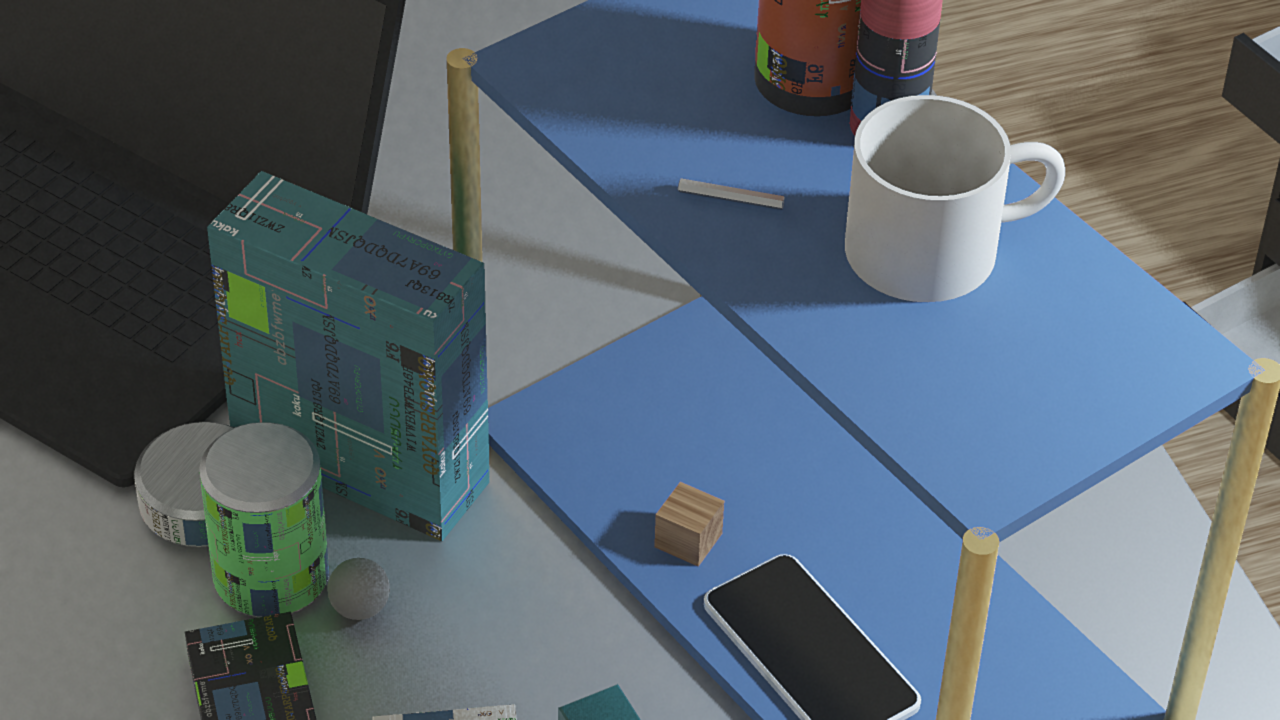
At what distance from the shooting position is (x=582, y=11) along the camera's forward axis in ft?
5.98

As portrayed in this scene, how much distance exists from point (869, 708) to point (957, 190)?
0.34 m

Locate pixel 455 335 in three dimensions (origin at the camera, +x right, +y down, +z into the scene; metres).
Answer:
(-0.113, -0.015, 1.845)

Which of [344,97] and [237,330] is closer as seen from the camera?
[237,330]

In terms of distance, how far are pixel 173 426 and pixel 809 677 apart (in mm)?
465

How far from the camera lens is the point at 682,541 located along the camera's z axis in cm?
192.1

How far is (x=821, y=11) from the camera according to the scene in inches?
67.08

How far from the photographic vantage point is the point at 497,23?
7.604 ft

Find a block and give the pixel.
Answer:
(689, 524)

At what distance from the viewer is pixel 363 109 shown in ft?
6.71

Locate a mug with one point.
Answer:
(934, 229)

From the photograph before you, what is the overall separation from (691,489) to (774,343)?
31.7 cm

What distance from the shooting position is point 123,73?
7.071ft

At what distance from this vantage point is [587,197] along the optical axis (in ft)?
7.17

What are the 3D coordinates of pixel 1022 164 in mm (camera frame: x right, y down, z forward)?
(430, -220, 3387)

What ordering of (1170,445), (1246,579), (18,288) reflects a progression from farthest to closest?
(1170,445), (18,288), (1246,579)

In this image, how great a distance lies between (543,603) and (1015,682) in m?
0.30

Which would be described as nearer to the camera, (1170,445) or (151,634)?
(151,634)

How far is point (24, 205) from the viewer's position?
214.8 cm
